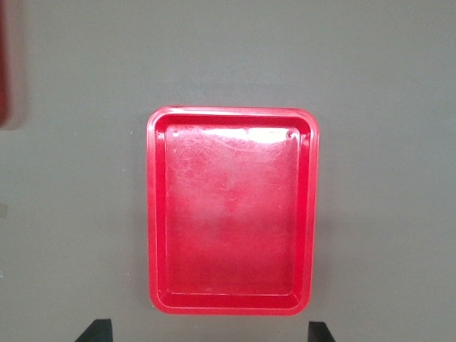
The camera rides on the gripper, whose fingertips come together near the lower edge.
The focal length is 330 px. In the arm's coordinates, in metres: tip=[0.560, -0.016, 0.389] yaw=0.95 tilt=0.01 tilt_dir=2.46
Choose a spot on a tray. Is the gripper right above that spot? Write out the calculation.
Tray: pixel (231, 211)
Where the gripper would land: (227, 217)
Gap right in the picture ≈ 0.007 m
Gap up in the picture ≈ 0.010 m
Picture right, in the arm's axes = (cos(yaw), sin(yaw)) = (cos(0.95), sin(0.95)) = (0.582, 0.813)
Picture up, in the arm's axes = (-sin(yaw), cos(yaw)) = (-0.813, 0.582)
Move = gap right × picture right + gap up × picture up = 0.007 × (0.582, 0.813) + 0.010 × (-0.813, 0.582) = (-0.004, 0.012) m
Goal = tip + move = (0.560, -0.016) + (-0.004, 0.012) = (0.556, -0.004) m
Length of the move = √((-0.004)² + 0.012²) = 0.013 m
Lined up (within 0.02 m)? 0.013 < 0.02, so yes
